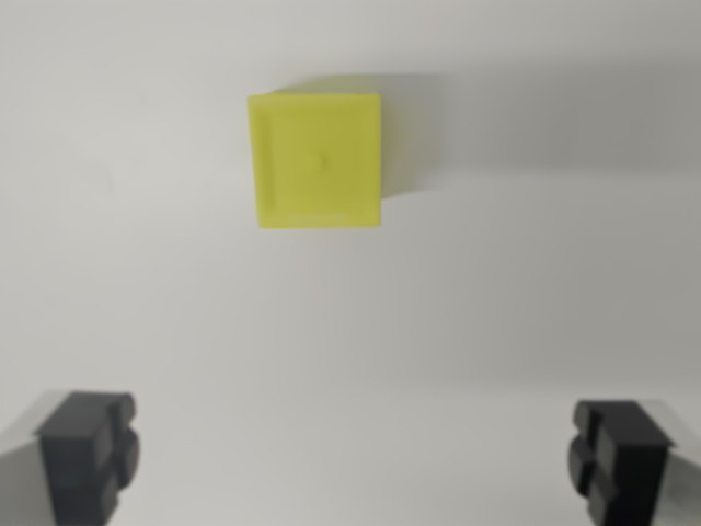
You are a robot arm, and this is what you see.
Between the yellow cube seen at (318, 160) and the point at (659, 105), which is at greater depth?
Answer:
the point at (659, 105)
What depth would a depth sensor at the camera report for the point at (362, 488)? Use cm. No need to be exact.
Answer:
35 cm
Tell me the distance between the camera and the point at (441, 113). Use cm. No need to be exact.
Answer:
27 cm
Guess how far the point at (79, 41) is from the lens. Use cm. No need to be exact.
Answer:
26 cm
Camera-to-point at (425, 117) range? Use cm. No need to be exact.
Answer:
27 cm
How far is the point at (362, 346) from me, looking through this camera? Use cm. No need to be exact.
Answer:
31 cm
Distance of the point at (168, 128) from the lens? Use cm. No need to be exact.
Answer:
27 cm
